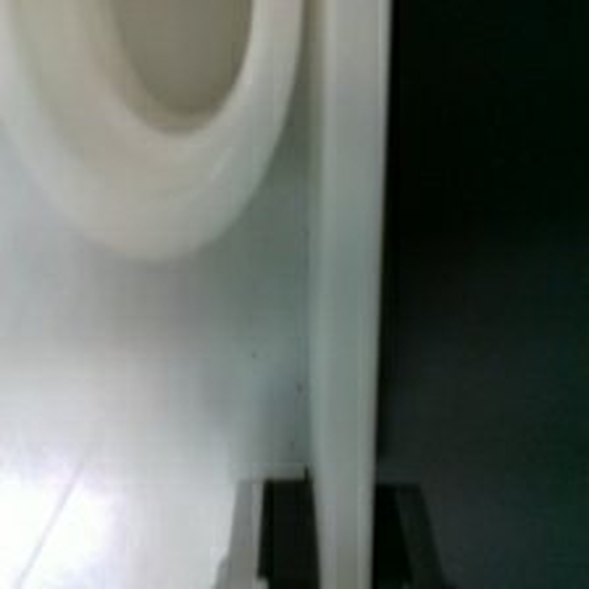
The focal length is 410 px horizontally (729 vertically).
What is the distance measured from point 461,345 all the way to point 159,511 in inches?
2.36

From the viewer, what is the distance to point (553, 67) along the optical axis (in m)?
0.079

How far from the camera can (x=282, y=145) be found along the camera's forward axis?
0.217 feet

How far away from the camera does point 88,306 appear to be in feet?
0.249

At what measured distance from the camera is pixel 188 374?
2.87 inches

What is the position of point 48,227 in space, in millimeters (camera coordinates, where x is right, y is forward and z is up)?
(-46, 77, 6)

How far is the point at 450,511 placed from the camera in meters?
0.083

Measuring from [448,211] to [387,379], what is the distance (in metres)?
0.020

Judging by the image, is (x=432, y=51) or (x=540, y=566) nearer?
(x=432, y=51)

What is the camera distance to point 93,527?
0.278 feet

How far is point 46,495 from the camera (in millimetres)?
82

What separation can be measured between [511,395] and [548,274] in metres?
0.014

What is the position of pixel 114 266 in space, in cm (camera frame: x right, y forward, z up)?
(-3.1, 7.0, 0.2)

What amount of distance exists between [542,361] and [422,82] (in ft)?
0.129

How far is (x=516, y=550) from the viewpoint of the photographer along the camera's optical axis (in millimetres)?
87

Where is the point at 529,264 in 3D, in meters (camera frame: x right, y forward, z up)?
(0.041, 0.074, 0.003)

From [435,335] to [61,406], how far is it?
7.1 centimetres

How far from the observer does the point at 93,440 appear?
0.080 meters

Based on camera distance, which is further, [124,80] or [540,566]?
[540,566]
